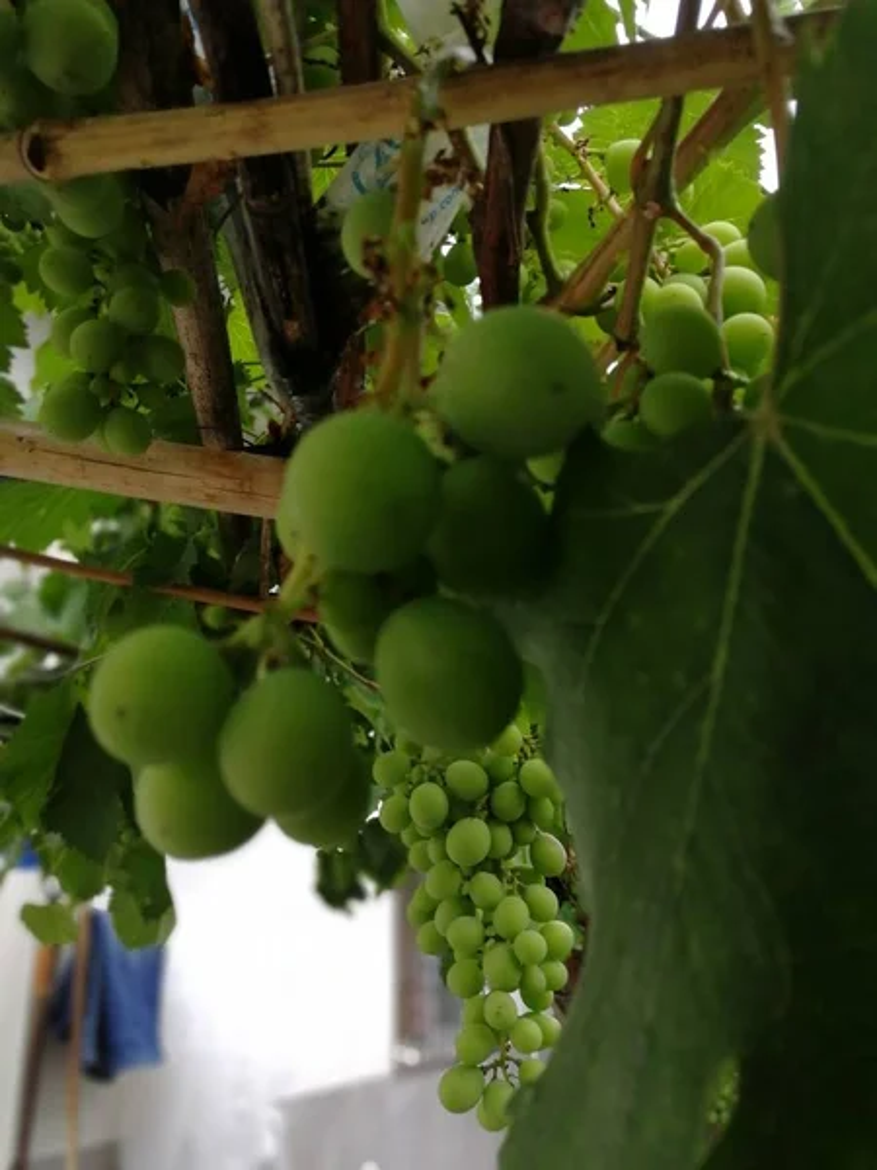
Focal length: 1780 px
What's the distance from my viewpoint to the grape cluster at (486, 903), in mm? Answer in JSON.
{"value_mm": 803}

